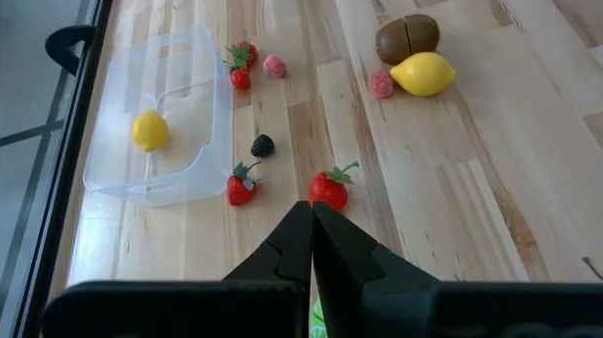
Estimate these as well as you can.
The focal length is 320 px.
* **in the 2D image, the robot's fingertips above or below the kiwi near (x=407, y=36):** Below
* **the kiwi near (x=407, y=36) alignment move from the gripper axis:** Right: 11.2 cm, up: 6.5 cm
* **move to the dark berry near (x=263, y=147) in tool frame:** Left: 3.7 cm, down: 4.9 cm, forward: 23.8 cm
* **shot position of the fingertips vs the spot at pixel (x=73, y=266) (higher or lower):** Higher
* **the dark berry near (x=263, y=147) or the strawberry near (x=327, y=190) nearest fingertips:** The strawberry
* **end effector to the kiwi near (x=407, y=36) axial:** 25.6 cm
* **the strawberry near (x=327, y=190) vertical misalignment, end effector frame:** Down: 6.9 cm
